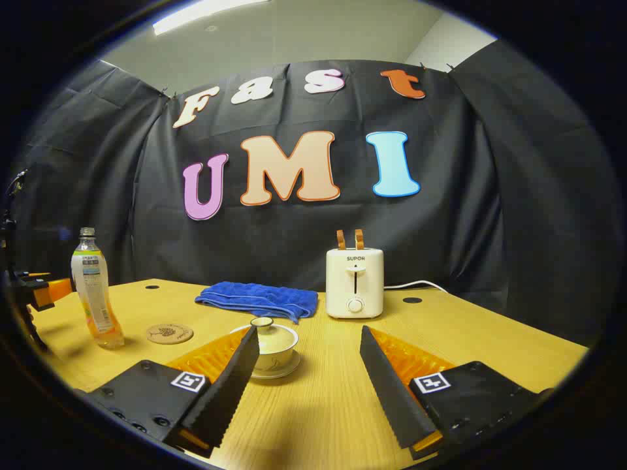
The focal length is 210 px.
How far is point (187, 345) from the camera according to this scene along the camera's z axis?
0.889 feet

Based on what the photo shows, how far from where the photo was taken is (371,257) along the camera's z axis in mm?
442

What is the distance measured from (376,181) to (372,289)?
500 millimetres

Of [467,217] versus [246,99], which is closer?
[467,217]

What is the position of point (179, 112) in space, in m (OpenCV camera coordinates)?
(-0.871, -0.911, 0.928)

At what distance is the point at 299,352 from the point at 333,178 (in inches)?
26.65

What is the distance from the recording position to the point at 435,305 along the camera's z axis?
18.92 inches

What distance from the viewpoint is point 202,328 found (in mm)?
362

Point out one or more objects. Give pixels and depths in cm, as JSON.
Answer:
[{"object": "lidded teacup", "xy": [272, 349], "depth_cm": 20.7}]

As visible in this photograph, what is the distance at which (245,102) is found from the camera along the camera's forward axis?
85.0 centimetres

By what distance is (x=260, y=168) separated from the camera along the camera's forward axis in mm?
807

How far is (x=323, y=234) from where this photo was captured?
2.591 feet

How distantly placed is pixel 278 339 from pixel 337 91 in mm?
1099

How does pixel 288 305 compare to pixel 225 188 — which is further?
pixel 225 188

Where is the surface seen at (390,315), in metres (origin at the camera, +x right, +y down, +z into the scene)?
(0.189, 0.224, 0.457)

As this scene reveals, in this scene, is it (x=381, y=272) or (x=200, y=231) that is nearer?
(x=381, y=272)

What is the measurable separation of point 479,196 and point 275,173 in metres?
0.811

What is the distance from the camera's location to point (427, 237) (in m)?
0.687
